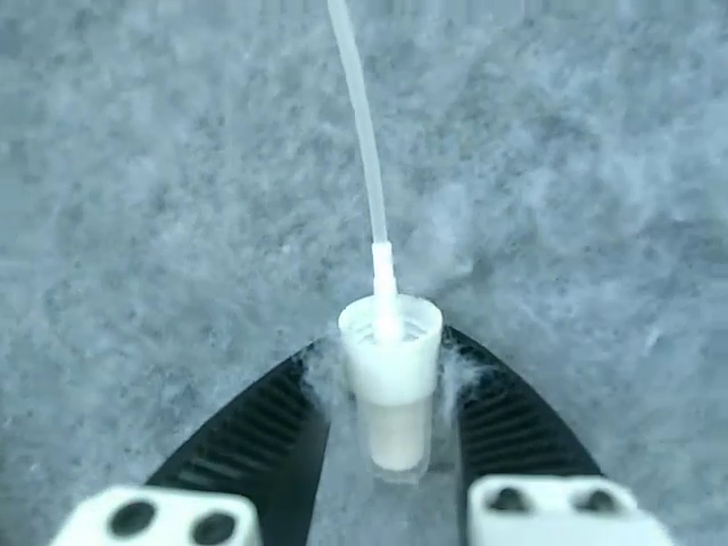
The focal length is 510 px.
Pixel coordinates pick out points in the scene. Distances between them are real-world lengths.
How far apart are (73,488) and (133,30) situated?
129mm

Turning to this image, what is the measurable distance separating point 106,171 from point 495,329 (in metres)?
0.10

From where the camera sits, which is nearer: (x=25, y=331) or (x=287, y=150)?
(x=287, y=150)

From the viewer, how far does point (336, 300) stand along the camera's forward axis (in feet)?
0.41

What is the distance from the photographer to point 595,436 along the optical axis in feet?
0.43

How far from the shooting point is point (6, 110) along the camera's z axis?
0.389 feet

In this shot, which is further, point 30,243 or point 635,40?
point 30,243

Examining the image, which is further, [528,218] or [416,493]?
[416,493]

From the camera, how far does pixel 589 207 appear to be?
0.11 meters

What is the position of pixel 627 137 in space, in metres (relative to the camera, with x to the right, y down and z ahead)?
(0.056, -0.028, 0.109)

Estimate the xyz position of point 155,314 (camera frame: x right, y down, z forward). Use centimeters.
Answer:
(-5.3, 1.1, 13.2)

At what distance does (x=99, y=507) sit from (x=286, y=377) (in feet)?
0.15

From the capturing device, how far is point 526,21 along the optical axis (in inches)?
4.09

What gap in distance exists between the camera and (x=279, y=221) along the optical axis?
12.1cm

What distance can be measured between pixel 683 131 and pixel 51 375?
6.52 inches

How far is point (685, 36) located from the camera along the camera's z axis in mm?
102

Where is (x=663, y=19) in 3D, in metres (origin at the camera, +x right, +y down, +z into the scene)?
(0.060, -0.050, 0.102)

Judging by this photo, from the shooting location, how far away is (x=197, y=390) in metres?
0.14

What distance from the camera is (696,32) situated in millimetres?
102
